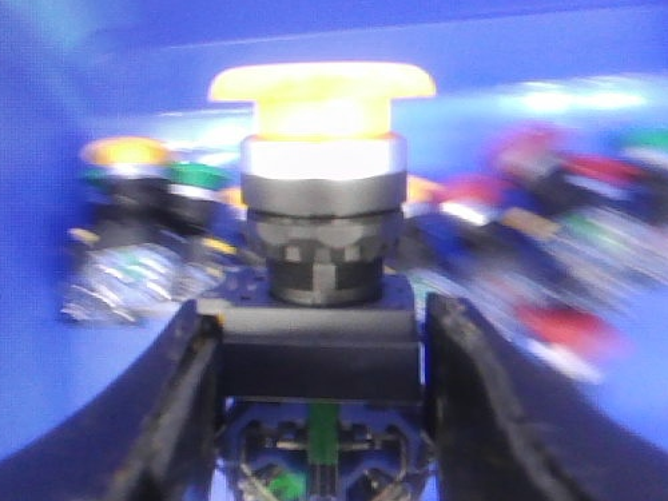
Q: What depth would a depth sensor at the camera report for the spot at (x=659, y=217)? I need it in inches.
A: 12.7 inches
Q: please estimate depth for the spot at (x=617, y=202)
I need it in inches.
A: 12.9 inches
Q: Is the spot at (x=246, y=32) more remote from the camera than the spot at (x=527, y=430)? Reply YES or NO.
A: YES
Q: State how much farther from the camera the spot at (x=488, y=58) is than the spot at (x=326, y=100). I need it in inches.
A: 11.0 inches
